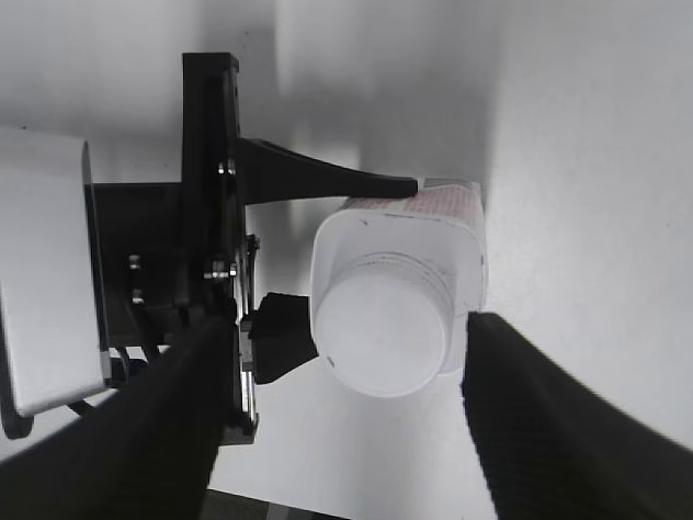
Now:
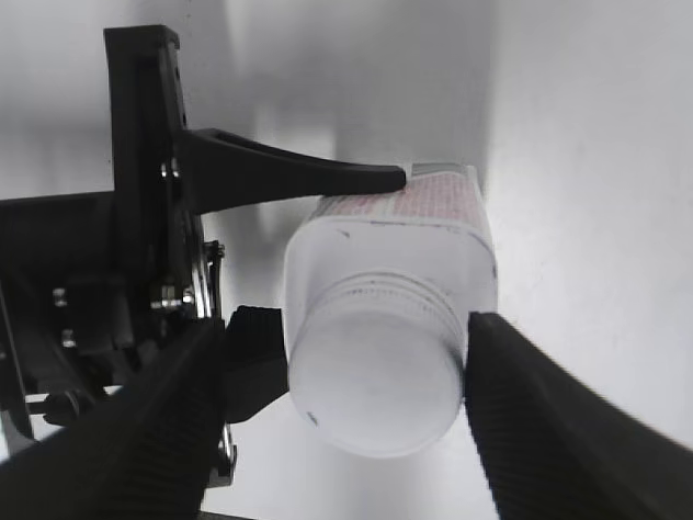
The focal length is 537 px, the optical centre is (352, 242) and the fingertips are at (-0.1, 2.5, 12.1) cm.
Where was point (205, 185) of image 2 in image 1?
[256, 178]
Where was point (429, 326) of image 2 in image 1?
[426, 292]
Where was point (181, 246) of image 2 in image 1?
[230, 229]
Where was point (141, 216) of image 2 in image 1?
[202, 203]
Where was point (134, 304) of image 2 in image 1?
[191, 273]
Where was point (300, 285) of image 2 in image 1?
[327, 260]
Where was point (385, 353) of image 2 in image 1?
[390, 310]
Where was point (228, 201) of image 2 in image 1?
[273, 191]
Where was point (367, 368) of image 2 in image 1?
[376, 321]
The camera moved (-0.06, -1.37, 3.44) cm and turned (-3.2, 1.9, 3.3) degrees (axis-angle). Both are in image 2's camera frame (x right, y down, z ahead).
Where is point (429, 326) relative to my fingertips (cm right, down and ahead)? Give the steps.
Match in image 1: (426, 292)
Lens distortion: small
With the camera's turn undone = (426, 292) rotated by (3.2, -1.9, -3.3) degrees = (410, 258)
Parallax in y = 258 − 326 = -68 px
Pixels from centre = 258 − 242 = 16 px
Depth = (focal length × move down − pixels from centre × move ahead) / parallax = (537 × (-1.37) − 16 × 3.44) / (-68) = (-735.69 − 55.04) / (-68) = -790.73 / (-68) = 11.6 cm
Right of the camera = (x − centre x) × depth / focal length = (429 − 352) × 11.6 / 537 = 1.7 cm
Down from the camera = (y − centre y) × depth / focal length = (326 − 242) × 11.6 / 537 = 1.8 cm
Offset = (right, down, depth) − fingertips = (1.7, 1.8, 11.6) − (-0.1, 2.5, 12.1) = (1.8, -0.7, -0.5) cm
Would closing now pinch that exact spot? yes
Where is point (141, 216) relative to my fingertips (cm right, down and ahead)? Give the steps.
Match in image 1: (202, 203)
Lens distortion: small
With the camera's turn undone = (202, 203) rotated by (3.2, -1.9, -3.3) degrees = (179, 182)
Parallax in x = 179 − 141 = 38 px
Pixels from centre = 179 − 352 = -173 px
Depth = (focal length × move right − pixels from centre × move ahead) / parallax = (537 × (-0.06) − (-173) × 3.44) / 38 = (-32.22 − (-595.12)) / 38 = 562.9 / 38 = 14.8 cm
Right of the camera = (x − centre x) × depth / focal length = (141 − 352) × 14.8 / 537 = -5.8 cm
Down from the camera = (y − centre y) × depth / focal length = (216 − 242) × 14.8 / 537 = -0.7 cm
Offset = (right, down, depth) − fingertips = (-5.8, -0.7, 14.8) − (-0.1, 2.5, 12.1) = (-5.7, -3.2, 2.7) cm
Would closing now pinch that exact spot? no
